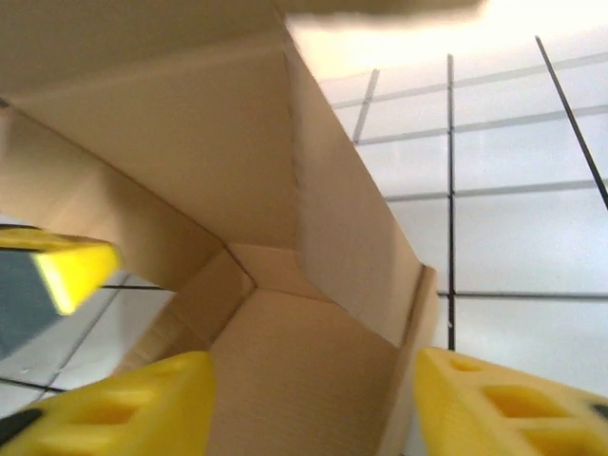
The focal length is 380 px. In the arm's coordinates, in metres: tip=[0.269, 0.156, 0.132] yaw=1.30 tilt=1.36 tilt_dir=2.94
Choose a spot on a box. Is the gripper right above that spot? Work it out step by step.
Box: at (178, 137)
Spot straight below the gripper: below the image
Error right in the image ≈ -0.041 m
Error up in the image ≈ 0.084 m
Image right, in the arm's axes = (cos(yaw), sin(yaw)) = (cos(1.30), sin(1.30)) = (0.267, 0.964)
Image up, in the arm's axes = (-sin(yaw), cos(yaw)) = (-0.964, 0.267)
Move = error right × image right + error up × image up = -0.041 × (0.267, 0.964) + 0.084 × (-0.964, 0.267) = (-0.092, -0.017) m
Goal = tip + move = (0.269, 0.156) + (-0.092, -0.017) = (0.177, 0.139) m
Distance to move = √((-0.092)² + (-0.017)²) = 0.094 m
Lined up (within 0.02 m)? 0.094 ≥ 0.02, so no
